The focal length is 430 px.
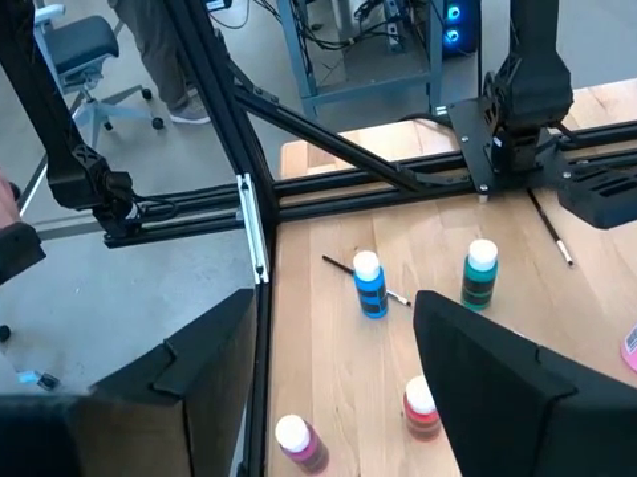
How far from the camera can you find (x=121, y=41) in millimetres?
3217

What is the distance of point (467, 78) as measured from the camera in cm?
212.7

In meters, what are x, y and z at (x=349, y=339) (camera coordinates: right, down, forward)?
(0.037, 0.122, 0.524)

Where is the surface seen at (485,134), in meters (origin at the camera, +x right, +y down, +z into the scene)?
(0.251, -0.158, 0.660)

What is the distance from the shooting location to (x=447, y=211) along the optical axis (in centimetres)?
61.6

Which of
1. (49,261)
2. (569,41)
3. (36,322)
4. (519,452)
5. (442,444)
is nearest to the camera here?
(519,452)

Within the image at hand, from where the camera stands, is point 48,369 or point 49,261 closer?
point 48,369

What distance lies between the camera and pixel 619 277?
1.667 feet

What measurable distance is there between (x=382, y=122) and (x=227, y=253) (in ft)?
3.129

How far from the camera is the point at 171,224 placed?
0.691m

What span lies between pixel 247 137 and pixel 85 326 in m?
1.481

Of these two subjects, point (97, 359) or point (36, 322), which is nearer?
point (97, 359)

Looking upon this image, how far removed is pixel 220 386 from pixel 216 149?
2293mm

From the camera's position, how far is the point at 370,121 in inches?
81.27

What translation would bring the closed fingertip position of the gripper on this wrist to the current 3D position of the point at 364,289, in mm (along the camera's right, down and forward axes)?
(45, 39, 377)

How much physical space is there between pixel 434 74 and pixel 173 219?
1537mm

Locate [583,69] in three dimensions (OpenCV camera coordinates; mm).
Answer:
(1236, -792, 2049)

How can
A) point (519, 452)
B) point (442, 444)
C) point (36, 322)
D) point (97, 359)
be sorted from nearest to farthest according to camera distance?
point (519, 452) → point (442, 444) → point (97, 359) → point (36, 322)

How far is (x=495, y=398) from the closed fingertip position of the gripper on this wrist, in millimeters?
45

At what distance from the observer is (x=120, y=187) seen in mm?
639

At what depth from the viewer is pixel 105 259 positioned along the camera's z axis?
6.177 ft

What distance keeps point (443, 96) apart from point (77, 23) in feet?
6.758

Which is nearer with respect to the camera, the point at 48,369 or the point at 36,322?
the point at 48,369

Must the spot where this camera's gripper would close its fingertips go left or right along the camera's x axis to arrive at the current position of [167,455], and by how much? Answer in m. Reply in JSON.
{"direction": "left", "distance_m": 0.024}

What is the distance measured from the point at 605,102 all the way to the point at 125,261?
5.790 feet

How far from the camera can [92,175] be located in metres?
0.588

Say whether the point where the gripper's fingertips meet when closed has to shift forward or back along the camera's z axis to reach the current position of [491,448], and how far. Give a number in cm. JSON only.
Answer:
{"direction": "back", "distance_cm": 3.6}
